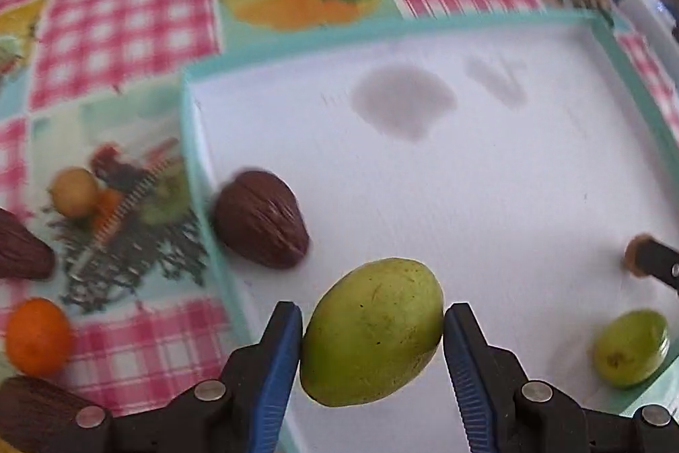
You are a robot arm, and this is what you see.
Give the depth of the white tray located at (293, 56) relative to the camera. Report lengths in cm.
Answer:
About 19.7 cm.
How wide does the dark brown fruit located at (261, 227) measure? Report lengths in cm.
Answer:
It measures about 4.4 cm.
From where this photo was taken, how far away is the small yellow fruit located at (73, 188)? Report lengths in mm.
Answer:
153 mm, roughly.
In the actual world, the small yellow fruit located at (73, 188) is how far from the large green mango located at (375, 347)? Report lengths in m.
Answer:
Approximately 0.151 m.
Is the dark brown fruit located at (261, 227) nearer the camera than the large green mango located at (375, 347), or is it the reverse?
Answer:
The large green mango.
